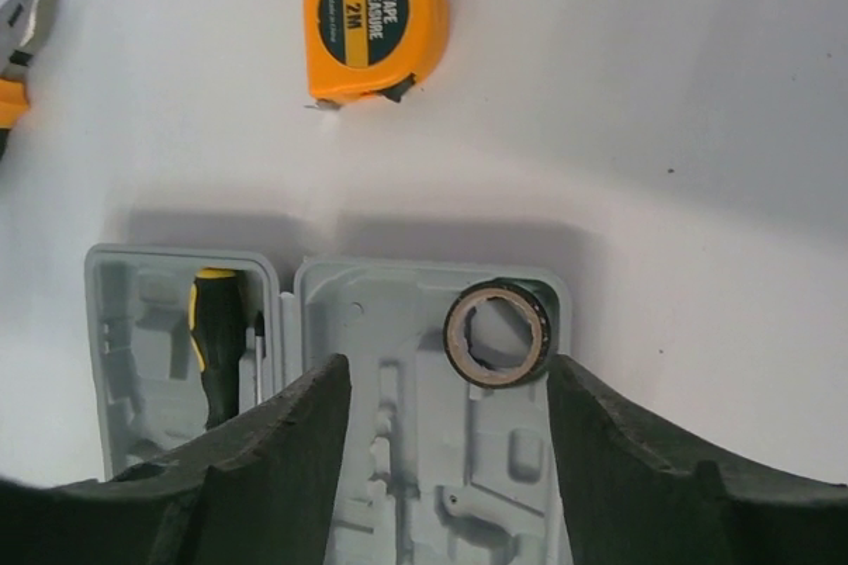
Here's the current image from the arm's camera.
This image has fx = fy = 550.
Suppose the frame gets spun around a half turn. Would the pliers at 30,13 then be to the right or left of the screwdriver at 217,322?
right

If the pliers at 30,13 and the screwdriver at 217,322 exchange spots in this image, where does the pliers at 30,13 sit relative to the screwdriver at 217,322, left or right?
right

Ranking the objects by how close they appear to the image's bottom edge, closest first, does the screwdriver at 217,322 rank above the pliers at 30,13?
yes

